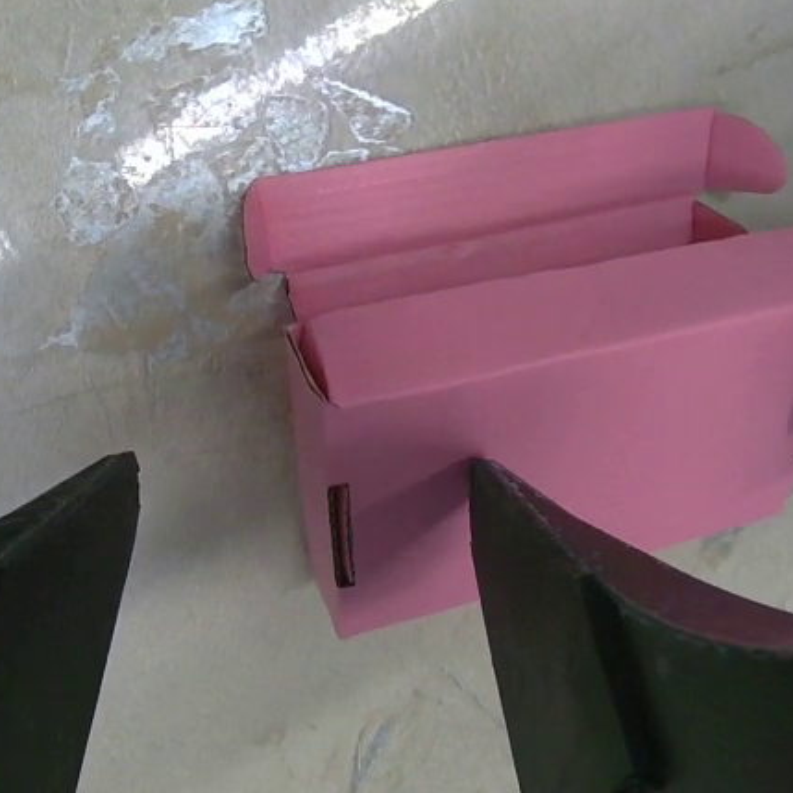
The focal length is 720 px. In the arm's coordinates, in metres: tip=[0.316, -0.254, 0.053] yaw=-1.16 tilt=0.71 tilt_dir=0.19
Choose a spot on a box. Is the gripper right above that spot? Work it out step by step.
Box: pixel (570, 405)
Spot straight below the gripper: (294, 460)
Error right in the picture ≈ 0.054 m
Error up in the picture ≈ 0.015 m
Picture right, in the arm's axes = (cos(yaw), sin(yaw)) = (cos(-1.16), sin(-1.16)) = (0.399, -0.917)
Picture up, in the arm's axes = (-sin(yaw), cos(yaw)) = (0.917, 0.399)
Move = error right * picture right + error up * picture up = 0.054 * (0.399, -0.917) + 0.015 * (0.917, 0.399) = (0.035, -0.044) m
Target = tip + move = (0.316, -0.254) + (0.035, -0.044) = (0.351, -0.298) m
Distance to move = sqrt(0.035^2 + (-0.044)^2) = 0.056 m
Lined up (within 0.02 m)? 0.056 >= 0.02, so no
